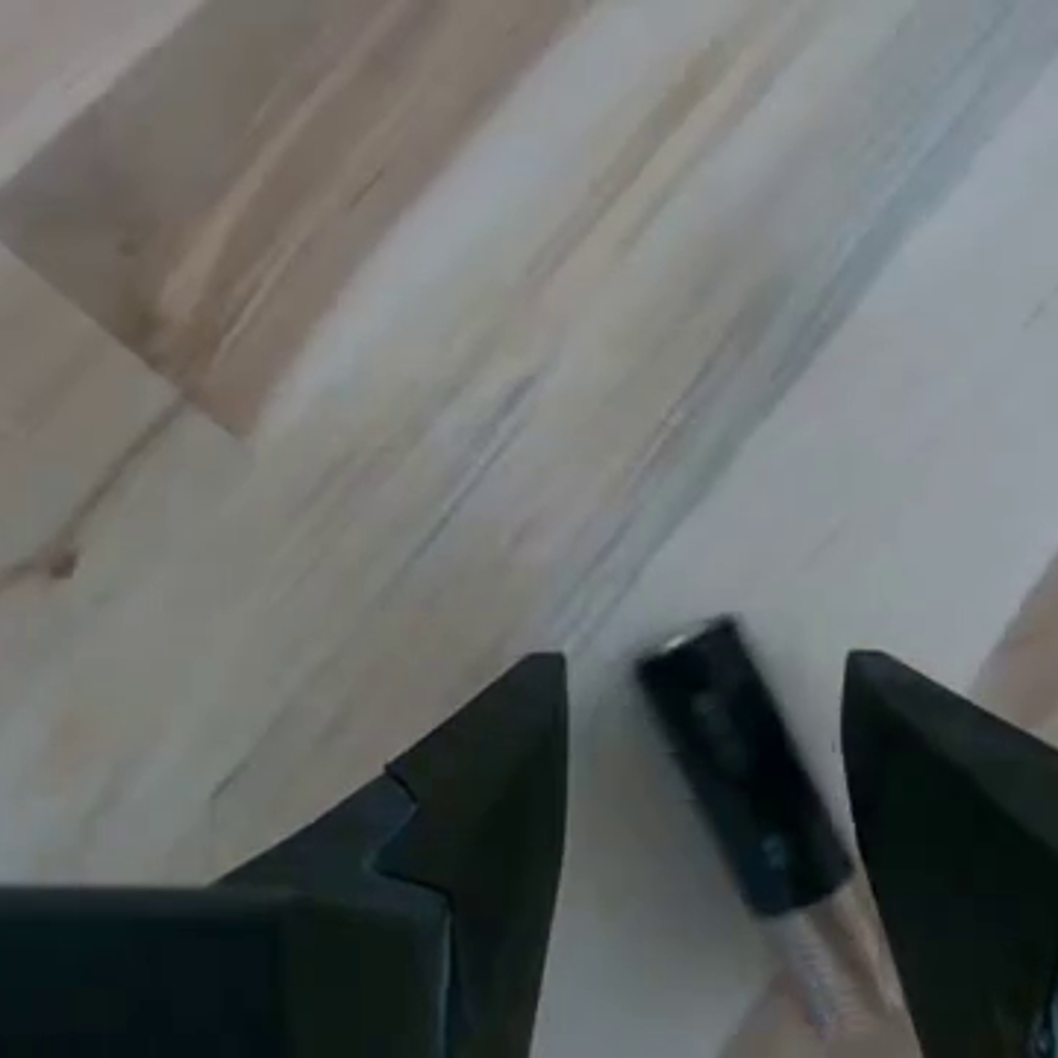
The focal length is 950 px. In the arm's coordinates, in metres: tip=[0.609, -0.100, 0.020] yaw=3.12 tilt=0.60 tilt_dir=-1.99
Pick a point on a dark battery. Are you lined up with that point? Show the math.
Dark battery: at (745, 771)
Going straight down, the gripper lands at: (695, 696)
Error right in the picture ≈ 0.006 m
Error up in the picture ≈ -0.009 m
Picture right, in the arm's axes = (cos(yaw), sin(yaw)) = (cos(3.12), sin(3.12)) = (-1.000, 0.022)
Picture up, in the arm's axes = (-sin(yaw), cos(yaw)) = (-0.022, -1.000)
Move = error right × picture right + error up × picture up = 0.006 × (-1.000, 0.022) + (-0.009) × (-0.022, -1.000) = (-0.006, 0.009) m
New position = tip + move = (0.609, -0.100) + (-0.006, 0.009) = (0.603, -0.091) m
Length of the move = √((-0.006)² + 0.009²) = 0.011 m
Lined up (within 0.02 m)? 0.011 < 0.02, so yes
